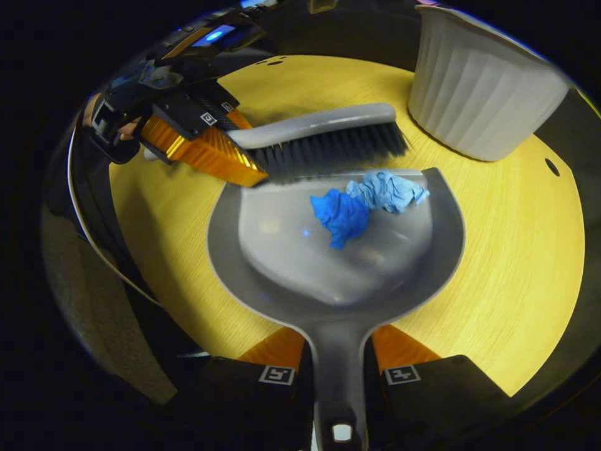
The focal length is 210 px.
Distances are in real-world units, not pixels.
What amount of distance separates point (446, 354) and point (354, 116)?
0.910 feet

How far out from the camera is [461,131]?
15.9 cm

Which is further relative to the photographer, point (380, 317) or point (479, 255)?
point (479, 255)

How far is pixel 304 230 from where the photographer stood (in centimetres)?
18.4

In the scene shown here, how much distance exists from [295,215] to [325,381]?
0.155m

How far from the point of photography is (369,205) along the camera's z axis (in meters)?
0.172

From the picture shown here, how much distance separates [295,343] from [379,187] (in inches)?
6.15

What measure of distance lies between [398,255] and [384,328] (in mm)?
77

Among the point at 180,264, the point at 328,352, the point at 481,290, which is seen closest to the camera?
the point at 328,352

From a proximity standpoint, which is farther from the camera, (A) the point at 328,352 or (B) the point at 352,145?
(B) the point at 352,145

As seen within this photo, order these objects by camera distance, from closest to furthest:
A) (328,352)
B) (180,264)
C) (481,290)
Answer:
(328,352) < (481,290) < (180,264)

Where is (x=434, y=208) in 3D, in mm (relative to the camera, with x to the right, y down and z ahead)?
(121, -19, 152)

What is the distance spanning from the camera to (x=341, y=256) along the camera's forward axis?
0.169 m

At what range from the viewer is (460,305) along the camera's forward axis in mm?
140

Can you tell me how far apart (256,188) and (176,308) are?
205mm

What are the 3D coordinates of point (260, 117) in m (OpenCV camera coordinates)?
(-0.078, -0.211, 0.298)

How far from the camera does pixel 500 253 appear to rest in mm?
142

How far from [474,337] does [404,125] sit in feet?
1.091

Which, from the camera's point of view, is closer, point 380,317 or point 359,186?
point 380,317

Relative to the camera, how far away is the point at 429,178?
15.9cm

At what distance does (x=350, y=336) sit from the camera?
0.326 feet

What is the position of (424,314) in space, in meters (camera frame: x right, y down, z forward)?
(0.116, 0.099, 0.149)

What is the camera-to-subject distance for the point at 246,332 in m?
0.180
